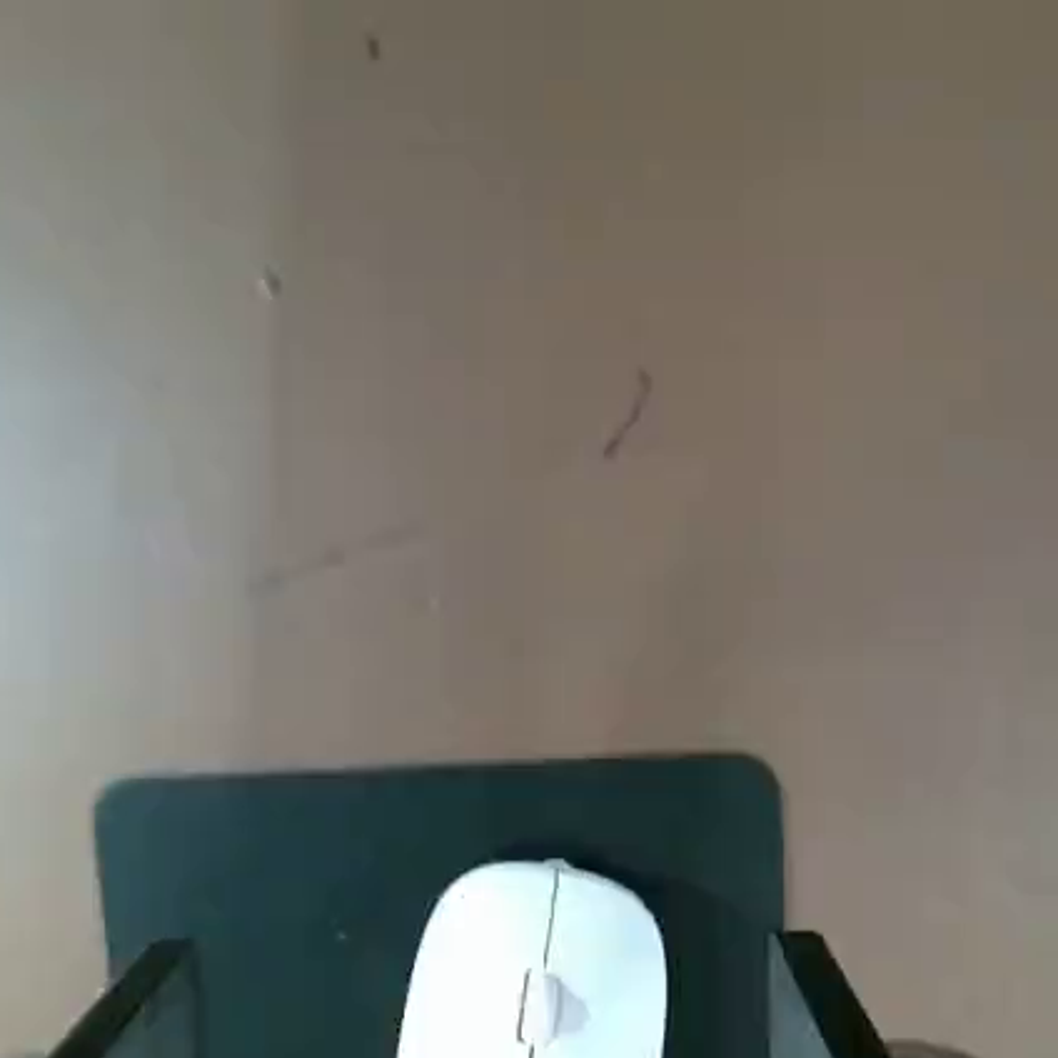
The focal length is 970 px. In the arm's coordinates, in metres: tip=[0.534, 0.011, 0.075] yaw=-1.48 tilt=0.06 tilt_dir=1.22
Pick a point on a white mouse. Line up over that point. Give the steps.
White mouse: at (535, 1004)
Spot straight below the gripper: (528, 811)
Gap right in the image ≈ 0.003 m
Gap up in the image ≈ -0.035 m
Image right, in the arm's axes = (cos(yaw), sin(yaw)) = (cos(-1.48), sin(-1.48)) = (0.091, -0.996)
Image up, in the arm's axes = (-sin(yaw), cos(yaw)) = (0.996, 0.091)
Move = gap right × image right + gap up × image up = 0.003 × (0.091, -0.996) + (-0.035) × (0.996, 0.091) = (-0.035, -0.006) m
New position = tip + move = (0.534, 0.011) + (-0.035, -0.006) = (0.499, 0.005) m
Distance to move = √((-0.035)² + (-0.006)²) = 0.036 m
Lined up before the move (within 0.02 m)? 0.036 ≥ 0.02, so no
